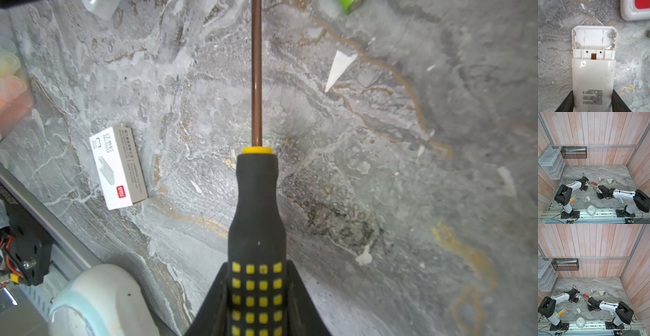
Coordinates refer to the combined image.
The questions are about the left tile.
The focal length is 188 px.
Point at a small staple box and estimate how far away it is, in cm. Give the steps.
Pixel: (117, 168)
Edges: (98, 172), (139, 161)
Apparent size = sqrt((139 - 98)^2 + (172 - 161)^2) = 42 px
Actual size: about 3.2 cm
Distance from the camera = focal length * actual size / apparent size = 188 * 3.2 / 42 = 14.3 cm
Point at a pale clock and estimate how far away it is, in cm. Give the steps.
Pixel: (101, 300)
Edges: (53, 299), (144, 299)
Apparent size = 144 - 53 = 91 px
Actual size: about 7.4 cm
Distance from the camera = focal length * actual size / apparent size = 188 * 7.4 / 91 = 15.3 cm
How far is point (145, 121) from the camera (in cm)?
14.6
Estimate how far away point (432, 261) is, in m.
0.09
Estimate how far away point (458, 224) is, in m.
0.09
